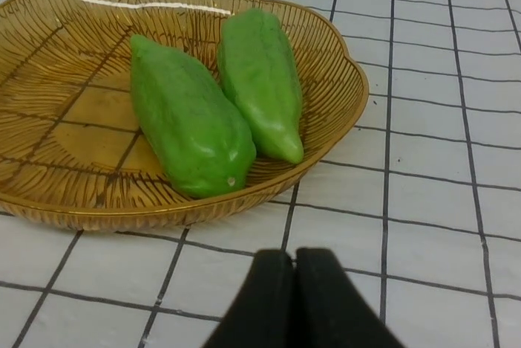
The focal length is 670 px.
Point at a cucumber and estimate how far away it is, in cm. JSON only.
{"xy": [194, 126], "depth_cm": 32.1}
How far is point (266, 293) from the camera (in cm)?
9.7
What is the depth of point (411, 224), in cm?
34.0
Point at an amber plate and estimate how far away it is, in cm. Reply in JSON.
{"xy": [12, 111], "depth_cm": 39.5}
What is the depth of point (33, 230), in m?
0.318
